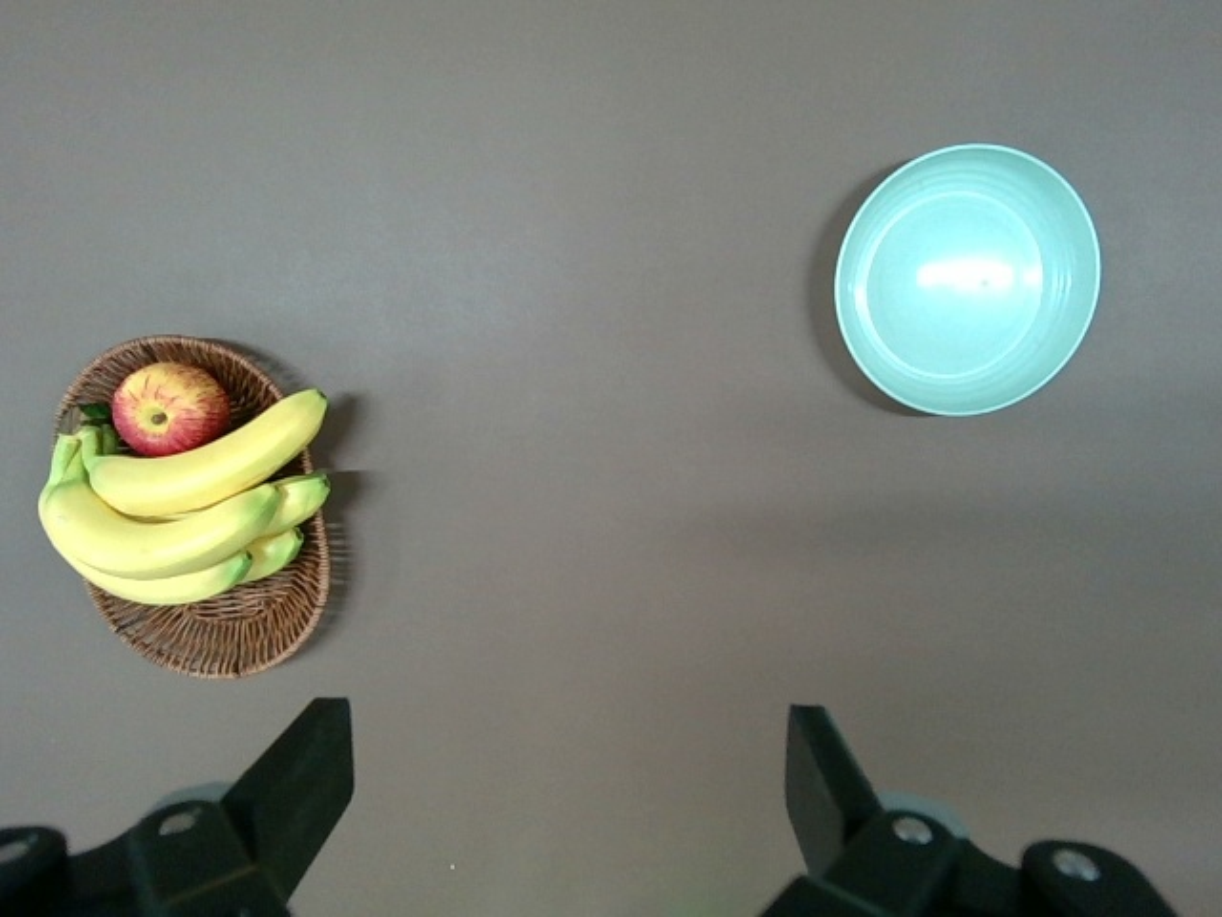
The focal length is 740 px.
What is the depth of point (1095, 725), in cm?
63.4
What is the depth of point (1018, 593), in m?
0.615
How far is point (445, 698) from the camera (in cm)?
63.7
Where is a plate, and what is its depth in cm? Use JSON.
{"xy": [969, 268], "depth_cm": 56.7}
